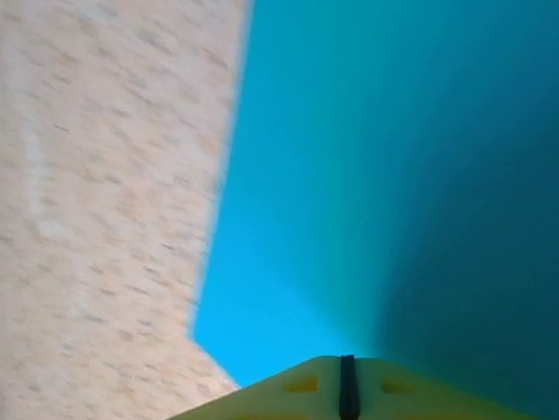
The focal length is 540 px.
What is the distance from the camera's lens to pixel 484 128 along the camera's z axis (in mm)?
74

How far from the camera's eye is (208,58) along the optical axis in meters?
0.108

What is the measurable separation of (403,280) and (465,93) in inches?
1.39

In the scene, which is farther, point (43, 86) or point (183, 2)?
point (43, 86)

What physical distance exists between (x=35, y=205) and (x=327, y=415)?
14.8 cm

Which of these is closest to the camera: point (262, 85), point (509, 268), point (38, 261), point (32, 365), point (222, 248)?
point (509, 268)

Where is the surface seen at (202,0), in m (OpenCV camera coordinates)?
(-0.015, -0.040, 0.104)

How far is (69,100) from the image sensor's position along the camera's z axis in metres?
0.150

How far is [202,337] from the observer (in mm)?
145

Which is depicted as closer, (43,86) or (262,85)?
(262,85)

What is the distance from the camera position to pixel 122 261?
6.30 inches

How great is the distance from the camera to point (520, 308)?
8.0cm

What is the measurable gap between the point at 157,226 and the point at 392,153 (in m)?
0.075

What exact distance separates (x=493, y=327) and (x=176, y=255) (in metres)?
0.082

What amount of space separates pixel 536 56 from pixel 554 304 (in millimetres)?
36

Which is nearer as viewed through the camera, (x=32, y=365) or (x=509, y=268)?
(x=509, y=268)

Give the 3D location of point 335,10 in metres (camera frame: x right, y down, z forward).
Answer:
(0.009, -0.032, 0.085)

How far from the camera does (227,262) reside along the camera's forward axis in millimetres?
127

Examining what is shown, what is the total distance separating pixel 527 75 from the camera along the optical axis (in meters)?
0.068

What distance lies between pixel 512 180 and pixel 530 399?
0.121 feet

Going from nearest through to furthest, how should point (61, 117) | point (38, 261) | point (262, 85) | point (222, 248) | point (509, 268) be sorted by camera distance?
point (509, 268)
point (262, 85)
point (222, 248)
point (61, 117)
point (38, 261)

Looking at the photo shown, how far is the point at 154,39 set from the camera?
11.8cm

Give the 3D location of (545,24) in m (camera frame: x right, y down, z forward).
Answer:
(0.034, -0.024, 0.064)
